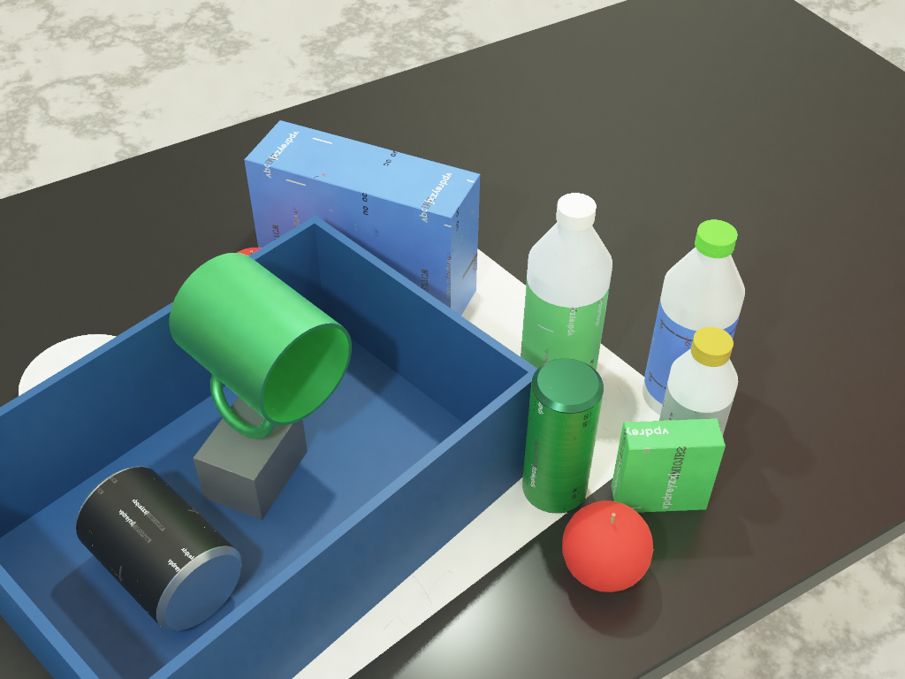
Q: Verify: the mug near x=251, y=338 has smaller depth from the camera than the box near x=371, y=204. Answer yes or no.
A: yes
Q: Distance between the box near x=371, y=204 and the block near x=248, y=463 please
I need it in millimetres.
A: about 249 millimeters
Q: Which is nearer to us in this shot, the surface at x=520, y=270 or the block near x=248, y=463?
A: the block near x=248, y=463
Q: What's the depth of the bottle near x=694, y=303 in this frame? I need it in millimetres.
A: about 860 millimeters
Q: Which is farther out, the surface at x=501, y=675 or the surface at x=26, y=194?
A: the surface at x=26, y=194
